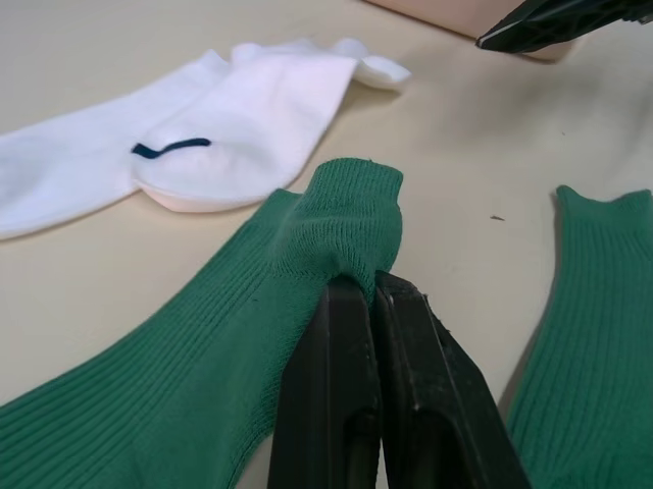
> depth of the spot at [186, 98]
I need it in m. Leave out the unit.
0.264
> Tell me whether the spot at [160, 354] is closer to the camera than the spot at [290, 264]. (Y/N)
N
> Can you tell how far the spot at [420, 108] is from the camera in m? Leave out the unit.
0.276
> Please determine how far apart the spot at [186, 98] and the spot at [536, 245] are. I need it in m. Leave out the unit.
0.226
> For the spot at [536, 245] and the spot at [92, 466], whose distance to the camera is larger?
spot at [536, 245]
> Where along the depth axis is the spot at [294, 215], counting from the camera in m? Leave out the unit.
0.114
